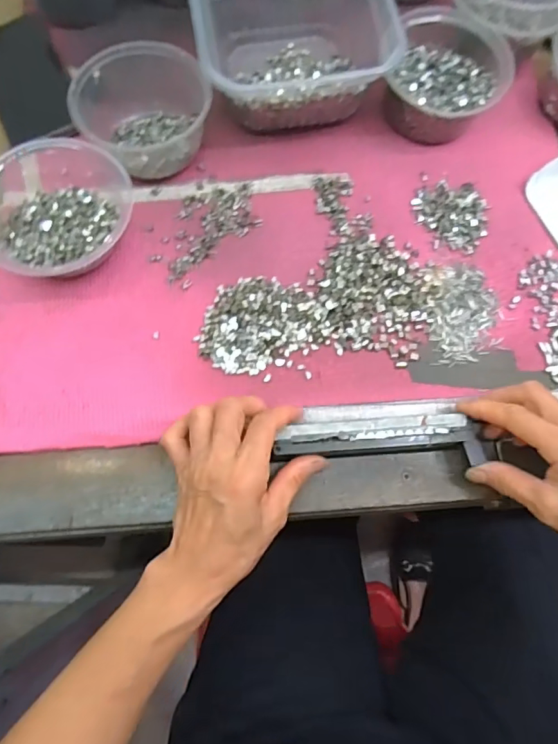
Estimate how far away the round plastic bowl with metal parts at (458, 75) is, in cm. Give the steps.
Endpoints: (443, 6), (443, 144)
Actual size: about 12.9 cm
Apparent size = 144 - 6 = 138 px
Focal length: about 500 px
Distance from the camera = focal length * actual size / apparent size = 500 * 12.9 / 138 = 46.7 cm
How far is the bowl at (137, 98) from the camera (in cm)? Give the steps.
Endpoints: (66, 102), (211, 102)
Actual size: about 12.9 cm
Apparent size = 211 - 66 = 145 px
Distance from the camera = focal length * actual size / apparent size = 500 * 12.9 / 145 = 44.5 cm
